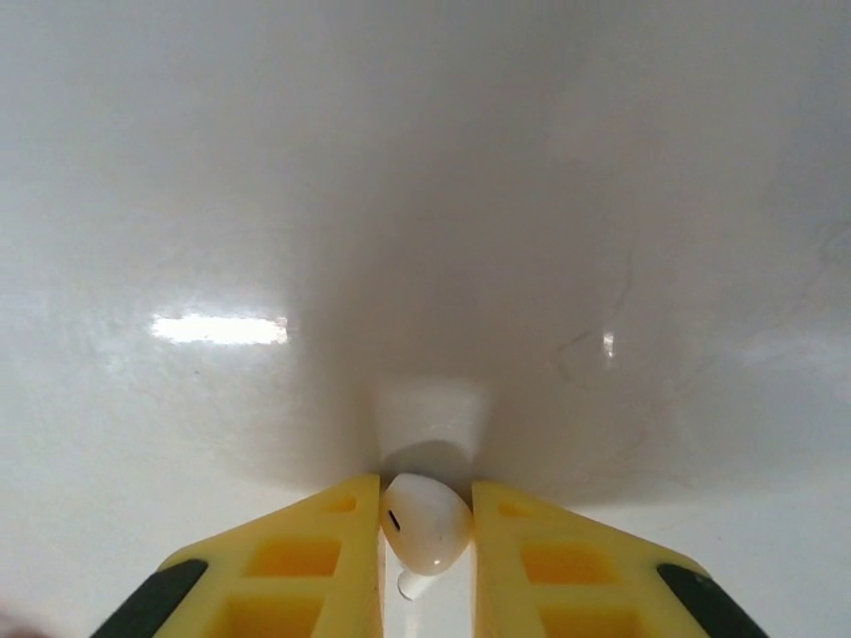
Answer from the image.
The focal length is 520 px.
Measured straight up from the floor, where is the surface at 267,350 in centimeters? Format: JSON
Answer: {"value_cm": 0.0}
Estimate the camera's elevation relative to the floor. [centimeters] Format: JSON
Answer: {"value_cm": 6.4}
